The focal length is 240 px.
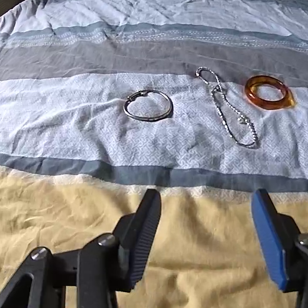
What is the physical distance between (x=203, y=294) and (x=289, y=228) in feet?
0.441

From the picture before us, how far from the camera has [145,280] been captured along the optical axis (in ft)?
0.628

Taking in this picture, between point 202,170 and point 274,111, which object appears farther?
point 274,111

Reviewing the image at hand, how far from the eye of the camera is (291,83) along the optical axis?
35.0cm

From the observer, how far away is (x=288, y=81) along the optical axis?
0.354m

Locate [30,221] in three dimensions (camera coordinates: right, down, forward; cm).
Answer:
(-14.2, 7.6, 23.5)

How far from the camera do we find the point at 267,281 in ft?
0.569

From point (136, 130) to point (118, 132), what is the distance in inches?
0.93

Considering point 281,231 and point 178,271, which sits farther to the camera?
point 178,271

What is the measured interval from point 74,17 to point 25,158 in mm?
548

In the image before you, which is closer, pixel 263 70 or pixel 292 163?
pixel 292 163

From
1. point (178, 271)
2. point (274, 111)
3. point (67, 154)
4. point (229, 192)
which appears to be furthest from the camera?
point (274, 111)

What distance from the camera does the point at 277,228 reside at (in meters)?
0.080

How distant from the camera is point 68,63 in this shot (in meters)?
0.437

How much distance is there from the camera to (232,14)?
0.585 m

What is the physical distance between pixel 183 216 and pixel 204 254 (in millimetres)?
45

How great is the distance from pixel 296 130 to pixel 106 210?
267 mm

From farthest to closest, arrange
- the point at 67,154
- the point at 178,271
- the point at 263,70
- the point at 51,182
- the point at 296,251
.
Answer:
the point at 263,70
the point at 67,154
the point at 51,182
the point at 178,271
the point at 296,251

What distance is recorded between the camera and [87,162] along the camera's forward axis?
0.914 ft

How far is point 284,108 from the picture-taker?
31.4cm

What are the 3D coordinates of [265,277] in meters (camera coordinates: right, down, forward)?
(0.093, 0.115, 0.176)

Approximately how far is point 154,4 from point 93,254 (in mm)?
768

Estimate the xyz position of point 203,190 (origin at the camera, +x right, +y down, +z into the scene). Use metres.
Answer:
(0.051, 0.039, 0.245)
